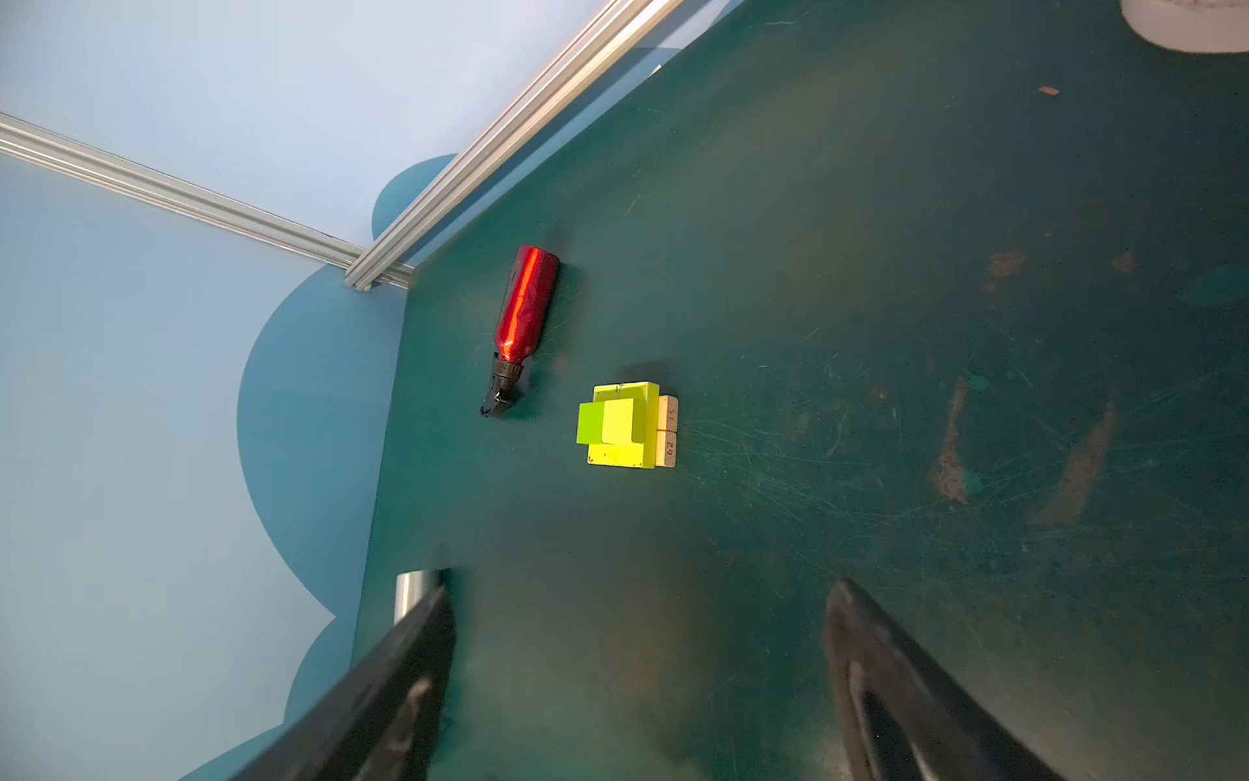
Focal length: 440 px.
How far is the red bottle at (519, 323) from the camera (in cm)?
44.3
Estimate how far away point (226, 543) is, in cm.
62.4
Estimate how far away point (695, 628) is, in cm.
29.7
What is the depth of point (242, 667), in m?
0.612
